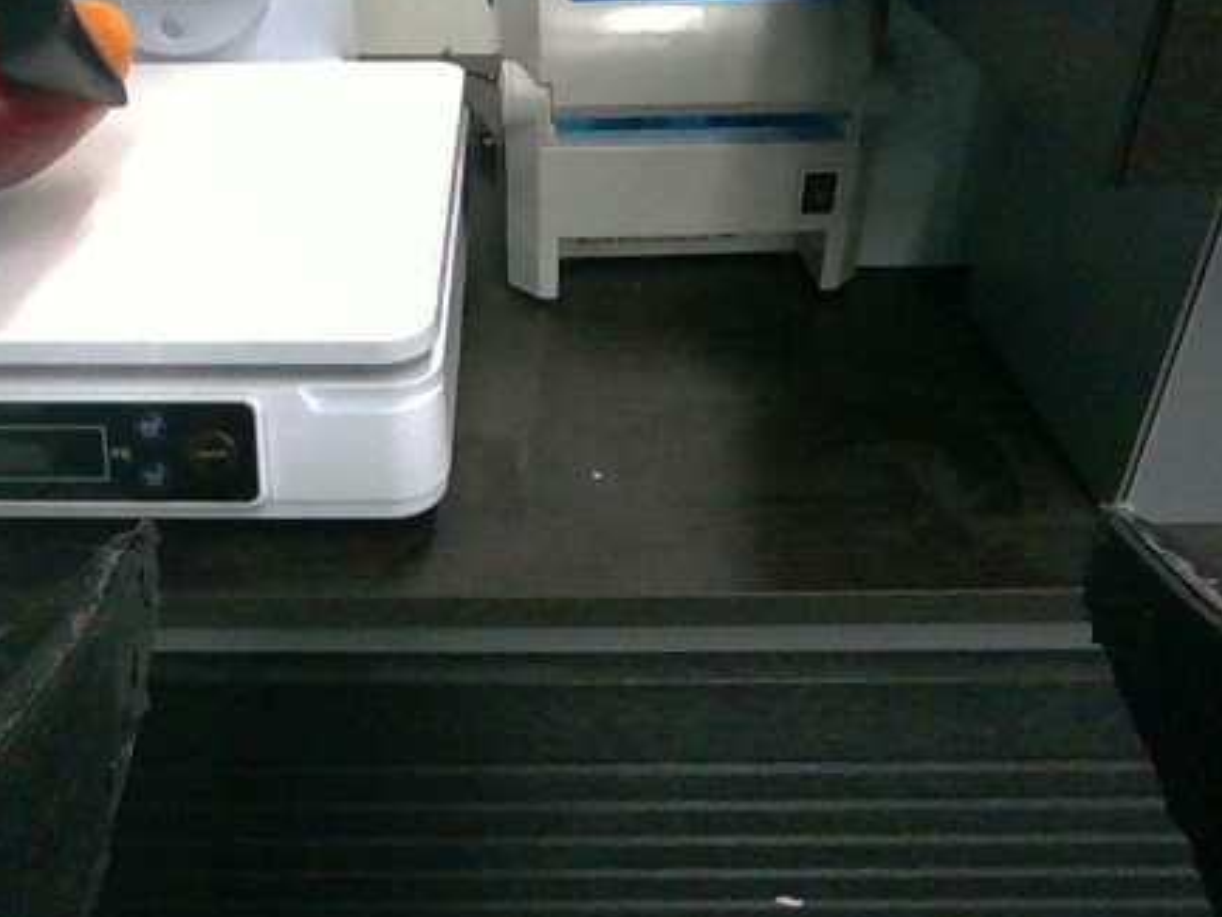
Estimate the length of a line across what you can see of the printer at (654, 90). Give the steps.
Actual span ~ 16.2 cm
Edges: (500, 95), (864, 84)
Span in pixels = sqrt((864 - 500)**2 + (95 - 84)**2) = 364 px
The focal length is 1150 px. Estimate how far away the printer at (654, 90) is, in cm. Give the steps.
Depth = focal length * actual span / span in pixels = 1150 * 16.2 / 364 = 51.2 cm
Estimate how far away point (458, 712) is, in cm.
41.0
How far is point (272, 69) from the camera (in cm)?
60.6
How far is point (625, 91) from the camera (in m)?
0.506
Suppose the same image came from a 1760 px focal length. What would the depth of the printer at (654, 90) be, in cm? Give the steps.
Depth = focal length * actual span / span in pixels = 1760 * 16.2 / 364 = 78.3 cm
